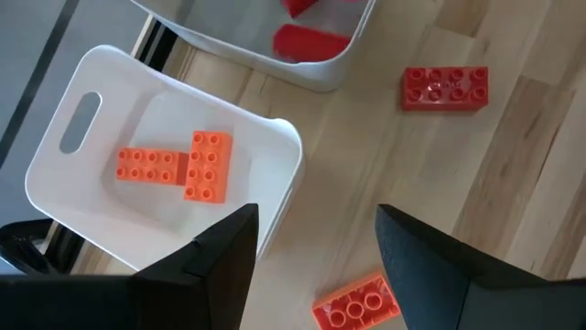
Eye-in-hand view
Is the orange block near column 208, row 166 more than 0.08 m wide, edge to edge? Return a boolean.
false
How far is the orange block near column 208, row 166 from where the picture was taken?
around 0.261 m
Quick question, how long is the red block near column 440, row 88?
around 0.063 m
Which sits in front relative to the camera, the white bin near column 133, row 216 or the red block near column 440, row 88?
the red block
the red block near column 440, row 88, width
around 0.034 m
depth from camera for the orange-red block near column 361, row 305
around 0.231 m
